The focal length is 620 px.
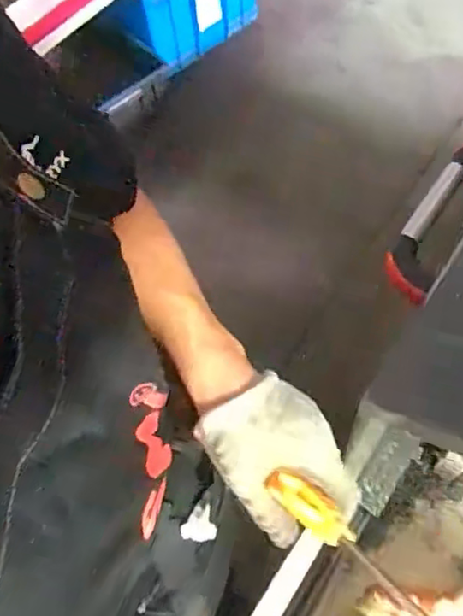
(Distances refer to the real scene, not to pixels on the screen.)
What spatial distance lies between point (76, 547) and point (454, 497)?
609mm

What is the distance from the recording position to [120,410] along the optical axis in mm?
414

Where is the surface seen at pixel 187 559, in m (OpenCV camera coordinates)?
(-0.033, 0.203, 0.543)

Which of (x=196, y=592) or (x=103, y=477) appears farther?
(x=196, y=592)

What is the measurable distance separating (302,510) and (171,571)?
0.18 meters

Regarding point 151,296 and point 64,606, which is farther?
point 151,296

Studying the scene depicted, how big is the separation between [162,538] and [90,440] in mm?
192

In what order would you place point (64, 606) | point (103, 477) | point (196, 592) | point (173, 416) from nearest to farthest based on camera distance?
point (64, 606) < point (103, 477) < point (173, 416) < point (196, 592)

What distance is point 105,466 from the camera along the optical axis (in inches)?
15.26

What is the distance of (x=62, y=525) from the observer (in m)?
0.34

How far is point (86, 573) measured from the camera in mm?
357

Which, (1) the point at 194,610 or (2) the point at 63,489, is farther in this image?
(1) the point at 194,610

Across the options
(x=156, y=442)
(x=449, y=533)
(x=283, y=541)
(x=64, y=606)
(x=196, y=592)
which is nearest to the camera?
(x=64, y=606)

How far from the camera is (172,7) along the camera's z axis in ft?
5.68

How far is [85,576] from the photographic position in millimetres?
356

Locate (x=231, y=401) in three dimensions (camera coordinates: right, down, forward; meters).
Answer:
(0.001, 0.060, 0.420)

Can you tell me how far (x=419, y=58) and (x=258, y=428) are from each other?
1891mm

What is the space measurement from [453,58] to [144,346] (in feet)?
6.12

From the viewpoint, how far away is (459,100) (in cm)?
190.8

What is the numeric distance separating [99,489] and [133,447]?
5.6 centimetres

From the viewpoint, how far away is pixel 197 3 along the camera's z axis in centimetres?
177.7

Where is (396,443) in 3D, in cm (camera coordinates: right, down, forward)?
(18.9, 15.3, 71.4)

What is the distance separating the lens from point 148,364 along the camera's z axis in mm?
441
